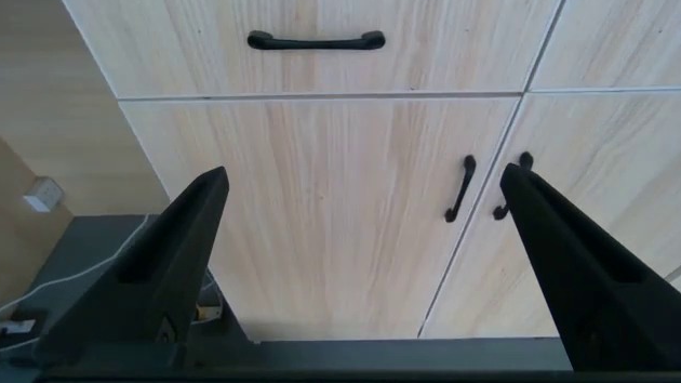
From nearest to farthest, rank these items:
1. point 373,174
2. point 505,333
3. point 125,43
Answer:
point 125,43
point 373,174
point 505,333

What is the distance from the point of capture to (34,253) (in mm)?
1113

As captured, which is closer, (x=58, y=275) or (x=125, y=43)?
(x=125, y=43)

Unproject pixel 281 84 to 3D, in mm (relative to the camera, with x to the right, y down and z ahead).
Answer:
(-67, -121, 404)

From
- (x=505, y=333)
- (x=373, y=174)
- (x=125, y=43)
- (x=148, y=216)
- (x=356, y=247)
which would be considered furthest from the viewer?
(x=148, y=216)

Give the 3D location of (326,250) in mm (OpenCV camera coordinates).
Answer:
(-24, 106, 644)

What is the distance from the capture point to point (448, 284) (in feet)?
2.393

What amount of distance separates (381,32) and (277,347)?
34.66 inches

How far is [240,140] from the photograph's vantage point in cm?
46.5

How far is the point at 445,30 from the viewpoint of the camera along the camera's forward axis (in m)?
0.365

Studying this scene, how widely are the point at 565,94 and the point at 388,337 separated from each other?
76.5 centimetres

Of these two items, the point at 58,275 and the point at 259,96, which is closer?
the point at 259,96

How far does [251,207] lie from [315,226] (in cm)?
10.8

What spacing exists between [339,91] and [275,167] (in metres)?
0.148

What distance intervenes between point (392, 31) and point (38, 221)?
1.300 m

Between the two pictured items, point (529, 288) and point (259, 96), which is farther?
point (529, 288)

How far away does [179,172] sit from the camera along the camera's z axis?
0.506 m

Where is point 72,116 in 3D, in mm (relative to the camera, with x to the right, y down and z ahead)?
(-757, -213, 1003)

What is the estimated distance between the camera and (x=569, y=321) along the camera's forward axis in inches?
3.47

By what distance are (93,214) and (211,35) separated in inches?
49.41

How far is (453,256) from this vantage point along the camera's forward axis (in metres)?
0.657

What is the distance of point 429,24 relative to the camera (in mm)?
360

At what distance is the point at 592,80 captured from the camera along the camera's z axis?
393 mm
